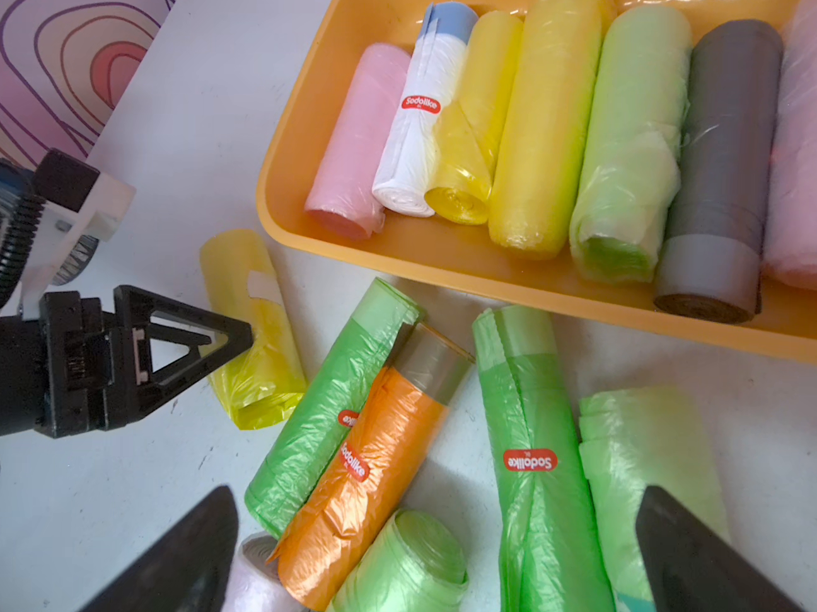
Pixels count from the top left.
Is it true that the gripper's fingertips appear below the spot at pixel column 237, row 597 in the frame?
Nope.

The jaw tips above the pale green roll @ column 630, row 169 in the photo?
Nope.

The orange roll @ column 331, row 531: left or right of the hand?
Left.

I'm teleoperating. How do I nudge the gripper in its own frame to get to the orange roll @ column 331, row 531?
Left by 5.6 centimeters / down by 13.0 centimeters / forward by 8.2 centimeters.

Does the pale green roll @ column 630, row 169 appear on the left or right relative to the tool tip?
Right.

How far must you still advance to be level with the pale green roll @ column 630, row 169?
14.8 centimeters.

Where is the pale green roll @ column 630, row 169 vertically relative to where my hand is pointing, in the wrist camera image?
Up by 3.6 centimeters.

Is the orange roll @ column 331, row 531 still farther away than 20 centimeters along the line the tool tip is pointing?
Nope.

